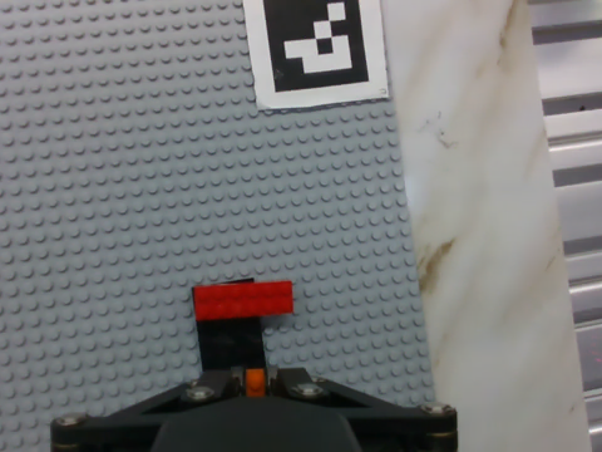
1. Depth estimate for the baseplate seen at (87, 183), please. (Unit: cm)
27.8 cm
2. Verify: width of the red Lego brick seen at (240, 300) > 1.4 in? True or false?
false
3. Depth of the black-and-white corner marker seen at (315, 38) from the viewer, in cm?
29.5 cm
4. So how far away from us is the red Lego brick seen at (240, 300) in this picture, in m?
0.275 m
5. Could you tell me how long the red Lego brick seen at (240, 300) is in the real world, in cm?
4.8 cm
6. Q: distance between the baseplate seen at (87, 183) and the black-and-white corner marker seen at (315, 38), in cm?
13.8 cm
